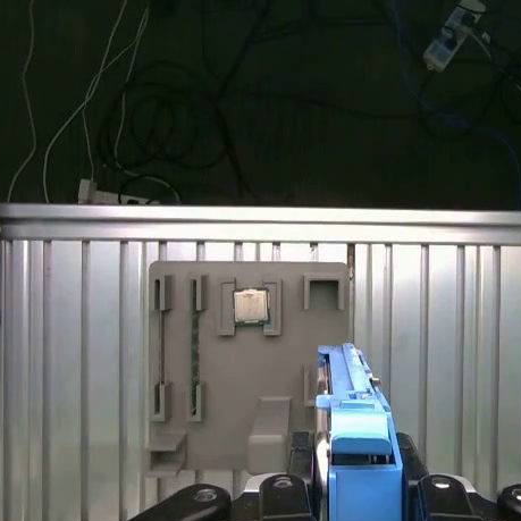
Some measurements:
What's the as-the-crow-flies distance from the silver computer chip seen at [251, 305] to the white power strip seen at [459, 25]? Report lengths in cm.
123.1
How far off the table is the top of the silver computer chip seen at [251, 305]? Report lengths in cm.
2.0
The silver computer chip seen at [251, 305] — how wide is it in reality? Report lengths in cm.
3.4
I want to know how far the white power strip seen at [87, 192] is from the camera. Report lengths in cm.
123.9
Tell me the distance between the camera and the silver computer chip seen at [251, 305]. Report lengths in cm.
45.3
